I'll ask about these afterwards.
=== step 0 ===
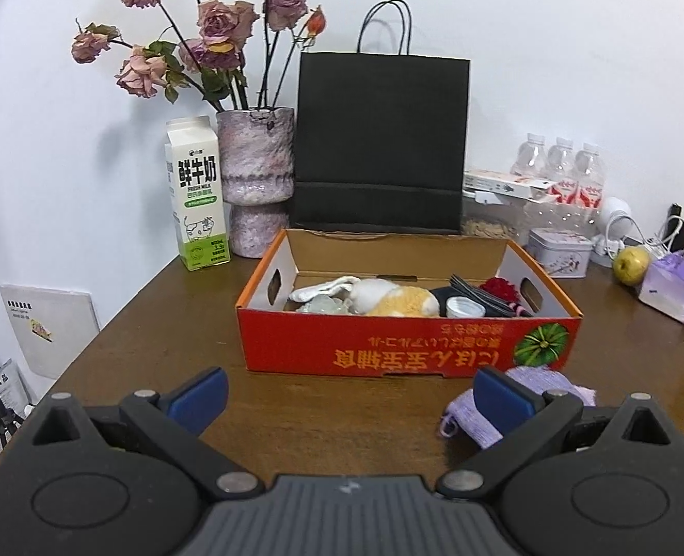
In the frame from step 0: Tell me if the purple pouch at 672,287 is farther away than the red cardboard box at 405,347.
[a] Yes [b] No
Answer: [a] Yes
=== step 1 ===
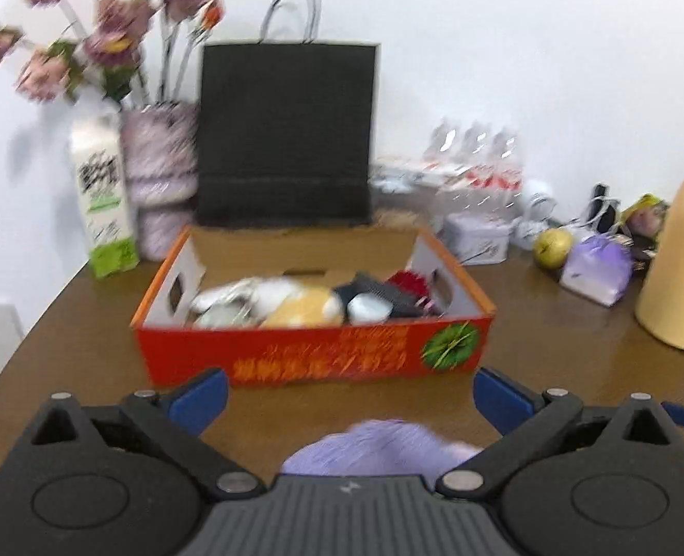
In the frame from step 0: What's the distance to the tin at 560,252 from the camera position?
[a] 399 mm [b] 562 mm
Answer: [b] 562 mm
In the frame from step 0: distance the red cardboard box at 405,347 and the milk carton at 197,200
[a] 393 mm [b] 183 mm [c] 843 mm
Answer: [a] 393 mm
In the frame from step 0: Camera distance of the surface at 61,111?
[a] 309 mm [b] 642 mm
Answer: [b] 642 mm
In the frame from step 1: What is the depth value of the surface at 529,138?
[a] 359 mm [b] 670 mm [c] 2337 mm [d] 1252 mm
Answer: [b] 670 mm
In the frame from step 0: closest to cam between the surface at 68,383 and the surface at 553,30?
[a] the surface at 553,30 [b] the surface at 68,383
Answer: [b] the surface at 68,383
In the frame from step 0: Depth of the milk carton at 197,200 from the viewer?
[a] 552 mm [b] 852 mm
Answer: [a] 552 mm
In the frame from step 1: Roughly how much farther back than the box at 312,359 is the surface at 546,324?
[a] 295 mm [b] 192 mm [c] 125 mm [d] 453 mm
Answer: [c] 125 mm
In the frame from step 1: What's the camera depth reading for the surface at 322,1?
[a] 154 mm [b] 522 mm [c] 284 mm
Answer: [b] 522 mm
